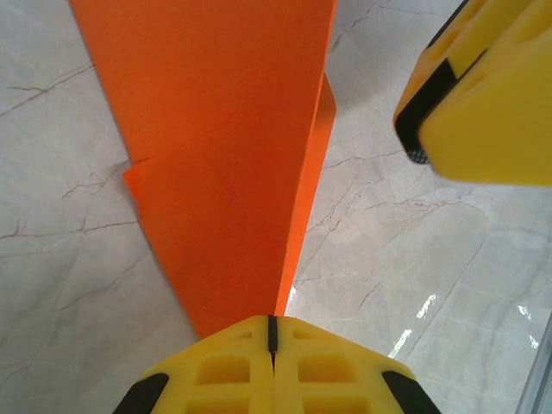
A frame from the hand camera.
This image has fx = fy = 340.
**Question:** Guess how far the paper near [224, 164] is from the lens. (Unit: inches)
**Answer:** ~4.0 inches

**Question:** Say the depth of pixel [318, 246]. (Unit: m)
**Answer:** ~0.138 meters

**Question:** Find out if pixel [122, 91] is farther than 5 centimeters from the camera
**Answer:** yep

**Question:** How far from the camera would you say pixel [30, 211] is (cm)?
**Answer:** ~8.7 centimeters

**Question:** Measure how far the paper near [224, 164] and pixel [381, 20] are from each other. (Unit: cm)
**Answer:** ~14.6 centimeters

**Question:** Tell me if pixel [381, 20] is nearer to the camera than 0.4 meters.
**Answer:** yep

